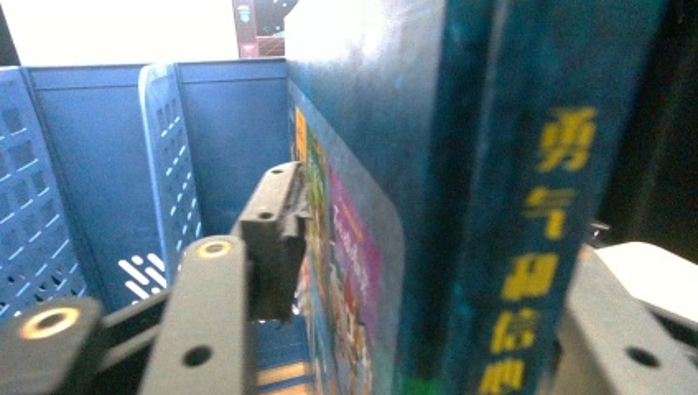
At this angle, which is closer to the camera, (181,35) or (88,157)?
(88,157)

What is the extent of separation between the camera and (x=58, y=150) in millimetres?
226

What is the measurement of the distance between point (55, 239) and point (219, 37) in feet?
4.678

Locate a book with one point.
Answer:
(460, 204)

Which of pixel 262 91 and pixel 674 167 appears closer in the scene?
pixel 262 91

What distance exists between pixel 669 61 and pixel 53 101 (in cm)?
150.4

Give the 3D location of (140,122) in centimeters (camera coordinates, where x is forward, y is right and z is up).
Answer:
(23.3, -13.7, 4.9)

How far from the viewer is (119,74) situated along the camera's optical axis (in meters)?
0.221

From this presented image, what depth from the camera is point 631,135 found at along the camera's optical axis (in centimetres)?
123.5

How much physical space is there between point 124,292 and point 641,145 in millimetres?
1515

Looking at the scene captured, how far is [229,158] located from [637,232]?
1545 mm

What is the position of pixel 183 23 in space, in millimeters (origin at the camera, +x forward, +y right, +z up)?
(1347, -628, 661)

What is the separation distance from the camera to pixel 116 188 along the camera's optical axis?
0.242 metres

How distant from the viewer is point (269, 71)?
0.239m

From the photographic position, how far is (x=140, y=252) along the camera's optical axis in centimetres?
26.2

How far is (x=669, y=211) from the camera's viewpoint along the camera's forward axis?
1222mm

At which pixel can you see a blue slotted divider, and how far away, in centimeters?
(168, 165), 18.8 centimeters

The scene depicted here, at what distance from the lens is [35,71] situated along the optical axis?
21.0 cm

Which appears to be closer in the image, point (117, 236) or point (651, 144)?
point (117, 236)
